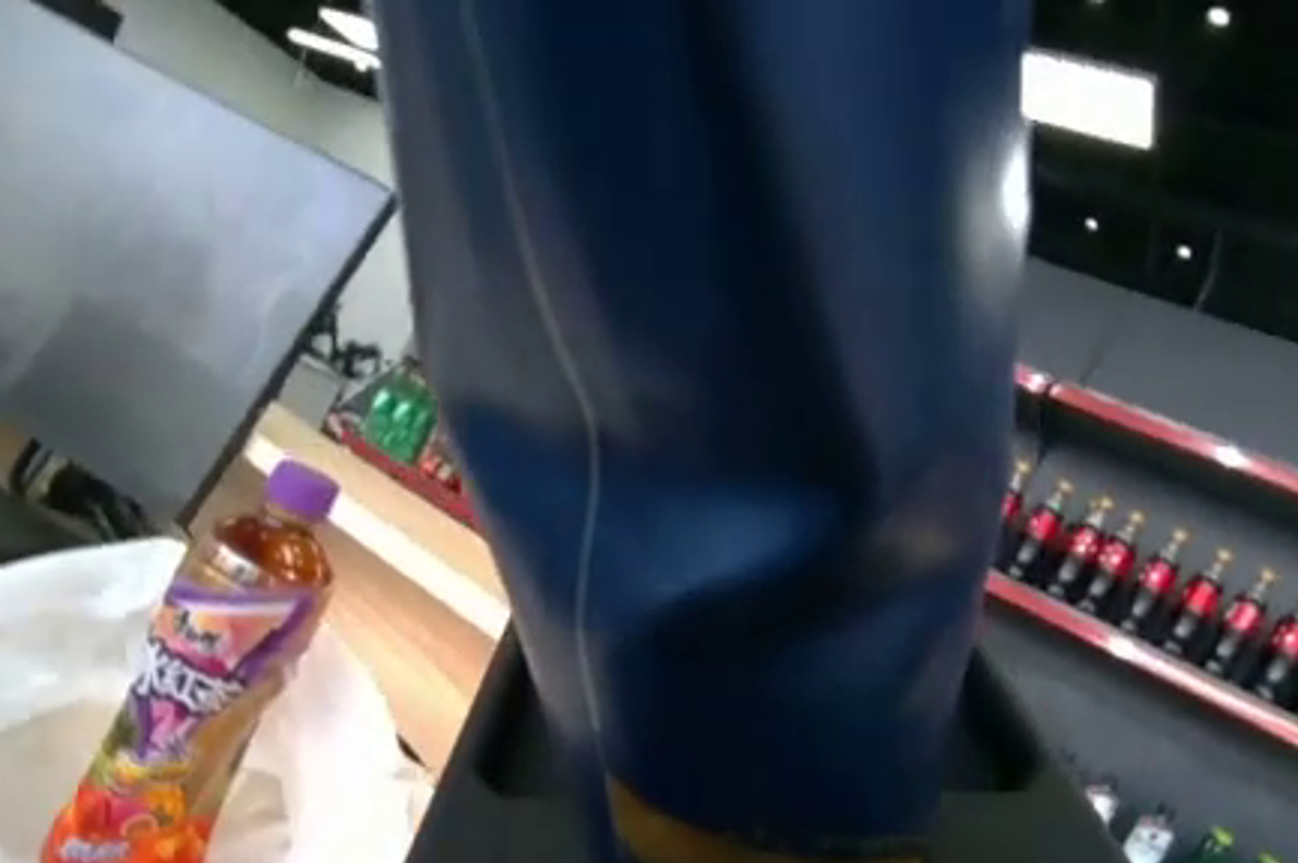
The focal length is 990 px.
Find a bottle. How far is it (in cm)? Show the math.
Location: (238, 618)
Endpoints: (141, 669), (257, 726)
Size in pixels = sqrt((257 - 141)^2 + (726 - 669)^2) = 129 px
True size ≈ 5.4 cm
Depth = focal length * true size / size in pixels = 990 * 5.4 / 129 = 41.4 cm
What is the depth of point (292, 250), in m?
0.716
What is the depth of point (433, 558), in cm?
60.3
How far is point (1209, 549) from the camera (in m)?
1.940
